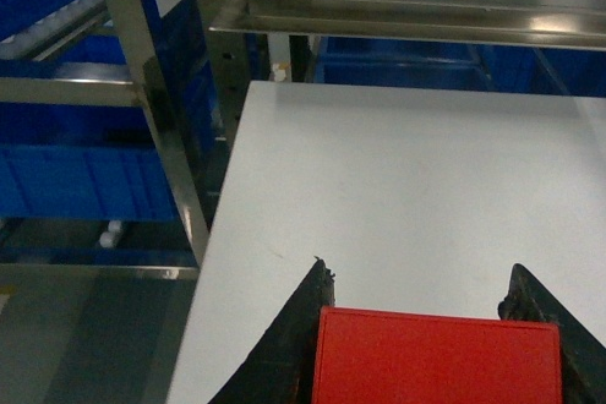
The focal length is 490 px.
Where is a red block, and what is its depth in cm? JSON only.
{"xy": [404, 383], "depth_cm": 6.5}
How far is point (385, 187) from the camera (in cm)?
42.2
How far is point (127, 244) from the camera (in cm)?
99.0
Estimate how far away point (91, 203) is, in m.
0.932
